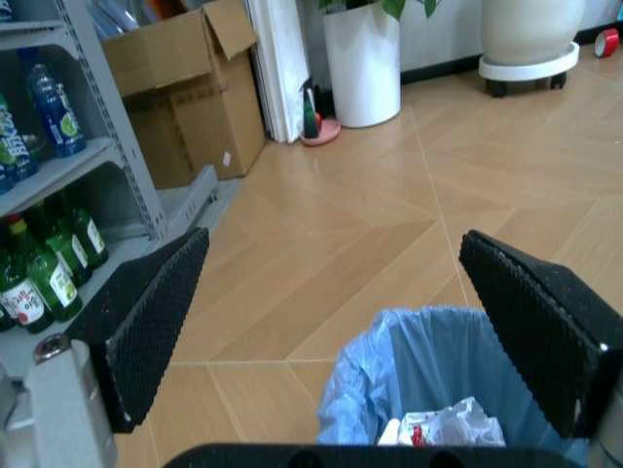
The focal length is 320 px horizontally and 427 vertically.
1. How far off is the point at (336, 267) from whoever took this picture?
roughly 88.6 centimeters
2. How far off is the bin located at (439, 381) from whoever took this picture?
roughly 39.6 centimeters
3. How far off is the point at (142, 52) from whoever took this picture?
roughly 127.5 centimeters
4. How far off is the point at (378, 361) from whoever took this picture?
roughly 35.9 centimeters
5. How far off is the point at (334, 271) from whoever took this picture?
roughly 87.5 centimeters
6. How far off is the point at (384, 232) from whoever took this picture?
roughly 94.9 centimeters
